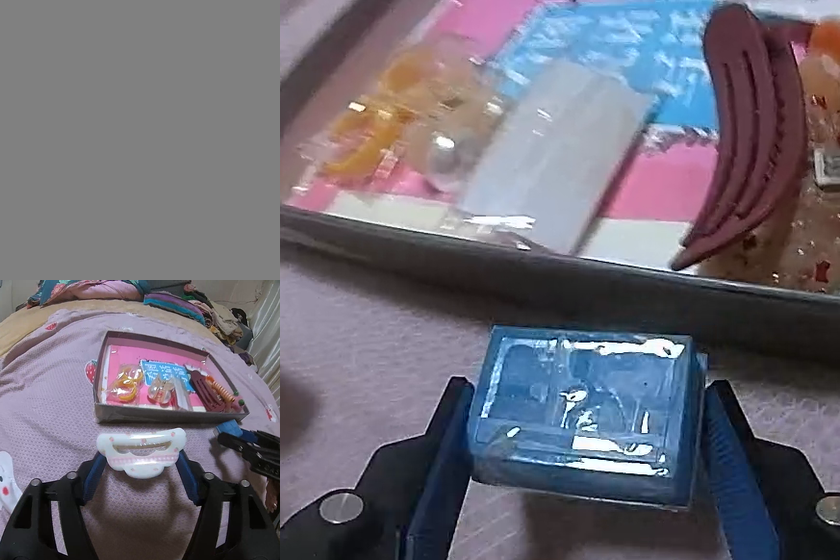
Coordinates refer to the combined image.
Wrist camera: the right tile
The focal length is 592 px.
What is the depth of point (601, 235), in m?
0.181
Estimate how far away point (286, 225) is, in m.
0.193
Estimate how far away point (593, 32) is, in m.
0.243
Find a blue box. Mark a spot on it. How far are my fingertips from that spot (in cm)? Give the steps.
Where the fingertips would meet: pixel (593, 412), depth ~ 12.9 cm
Blue box: pixel (583, 415), depth ~ 10.3 cm
Forward = object depth - fingertip depth = 10.3 - 12.9 = -2.6 cm
Right of the fingertips ~ -0.2 cm
Down from the fingertips ~ -0.7 cm
Total distance = sqrt(forward**2 + right**2 + down**2) = sqrt((-2.6)**2 + (-0.2)**2 + (-0.7)**2) = 2.7 cm
